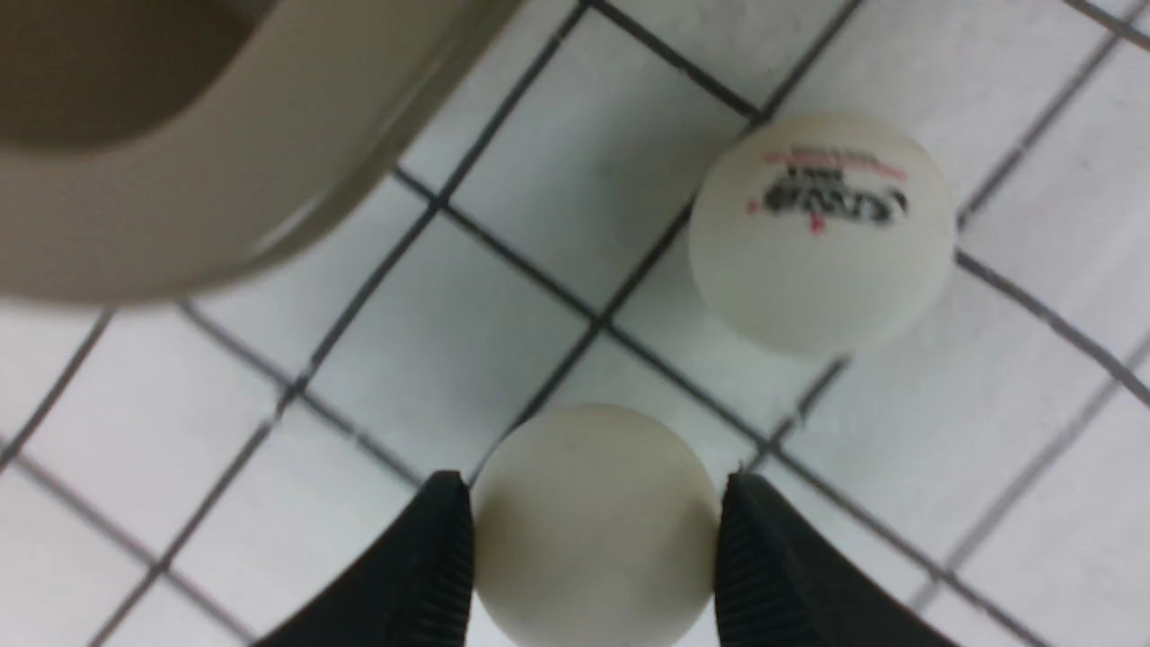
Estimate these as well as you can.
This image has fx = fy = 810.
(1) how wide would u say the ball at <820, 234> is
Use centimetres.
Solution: Approximately 3.9 cm.
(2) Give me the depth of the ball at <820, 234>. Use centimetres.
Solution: It's 11.3 cm away.
